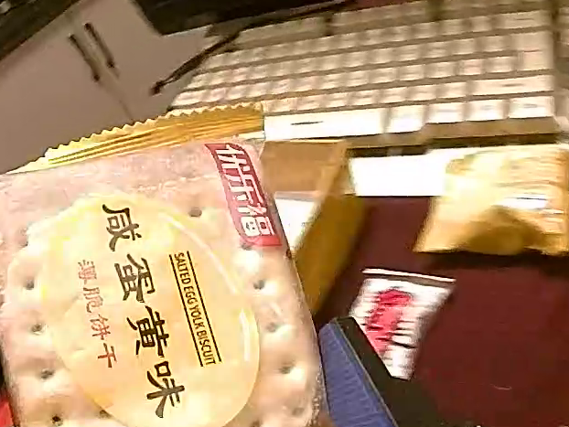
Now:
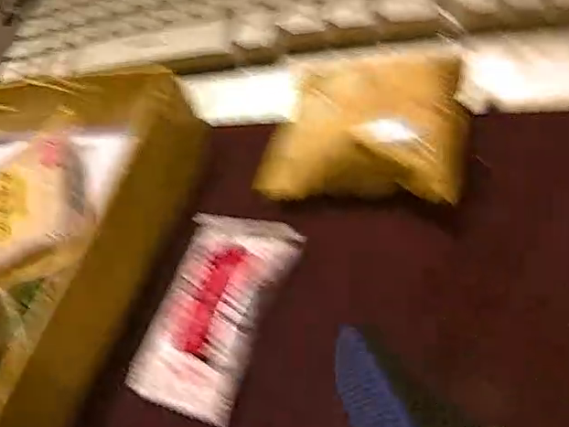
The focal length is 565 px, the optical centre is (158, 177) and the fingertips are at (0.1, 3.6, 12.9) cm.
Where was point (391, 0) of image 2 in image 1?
[519, 105]
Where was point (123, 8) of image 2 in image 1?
[283, 90]
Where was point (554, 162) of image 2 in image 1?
out of view
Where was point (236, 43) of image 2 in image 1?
[391, 129]
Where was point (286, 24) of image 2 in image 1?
[433, 117]
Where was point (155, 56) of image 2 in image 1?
[319, 133]
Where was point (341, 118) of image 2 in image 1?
[487, 191]
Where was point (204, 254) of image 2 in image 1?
[375, 297]
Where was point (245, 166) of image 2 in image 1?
[401, 231]
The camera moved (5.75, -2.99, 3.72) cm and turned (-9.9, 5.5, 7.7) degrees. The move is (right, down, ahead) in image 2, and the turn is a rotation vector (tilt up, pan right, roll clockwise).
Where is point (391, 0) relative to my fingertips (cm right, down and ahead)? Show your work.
Same point in image 1: (519, 105)
Lens distortion: too large to triangulate
Estimated depth ≈ 22.0 cm
Right of the camera ≈ 10.0 cm
Down from the camera ≈ -7.6 cm
From the fingertips = (right, down, depth) − fingertips = (10.0, -7.6, 22.0) − (0.1, 3.6, 12.9) = (9.9, -11.2, 9.1) cm
Between the fingers? no
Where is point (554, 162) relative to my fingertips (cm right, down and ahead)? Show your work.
Same point in image 1: out of view, so can't triangulate
Estimated depth ≈ 16.0 cm
Right of the camera ≈ 13.7 cm
Down from the camera ≈ -0.5 cm
From the fingertips = (right, down, depth) − fingertips = (13.7, -0.5, 16.0) − (0.1, 3.6, 12.9) = (13.6, -4.1, 3.1) cm
Between the fingers? no
